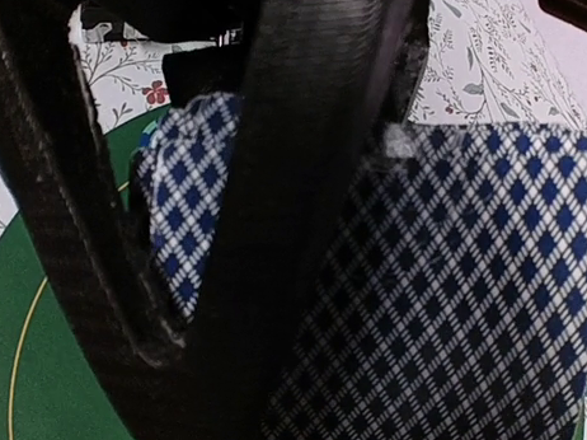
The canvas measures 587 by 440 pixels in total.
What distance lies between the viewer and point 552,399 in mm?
45

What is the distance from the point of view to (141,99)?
0.883 feet

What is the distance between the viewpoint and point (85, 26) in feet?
0.816

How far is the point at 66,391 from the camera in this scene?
19.6 centimetres

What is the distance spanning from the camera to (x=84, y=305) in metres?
0.044

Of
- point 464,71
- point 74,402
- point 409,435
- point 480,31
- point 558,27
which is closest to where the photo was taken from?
point 409,435

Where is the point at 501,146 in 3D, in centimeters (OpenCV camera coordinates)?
(2.4, -0.8, 4.6)

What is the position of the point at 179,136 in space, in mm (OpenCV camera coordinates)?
(-14, -10, 53)

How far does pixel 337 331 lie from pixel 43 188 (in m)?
0.039

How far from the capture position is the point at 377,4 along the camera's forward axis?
0.029 metres

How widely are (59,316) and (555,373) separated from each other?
9.02 inches

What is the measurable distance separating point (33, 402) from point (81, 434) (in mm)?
30

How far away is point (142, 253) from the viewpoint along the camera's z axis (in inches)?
2.05

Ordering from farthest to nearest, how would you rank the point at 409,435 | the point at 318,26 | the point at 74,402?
the point at 74,402 > the point at 409,435 > the point at 318,26

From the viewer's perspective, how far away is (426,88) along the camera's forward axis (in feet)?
1.254

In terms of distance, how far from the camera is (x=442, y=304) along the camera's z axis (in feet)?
0.163

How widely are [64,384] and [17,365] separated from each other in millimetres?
28

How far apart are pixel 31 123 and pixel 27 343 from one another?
0.206 metres

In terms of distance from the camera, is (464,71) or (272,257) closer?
(272,257)

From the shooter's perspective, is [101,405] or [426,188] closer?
[426,188]

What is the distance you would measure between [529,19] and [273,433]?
0.705 metres

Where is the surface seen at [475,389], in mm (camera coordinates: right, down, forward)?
(23, 22, 49)

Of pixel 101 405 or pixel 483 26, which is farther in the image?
pixel 483 26
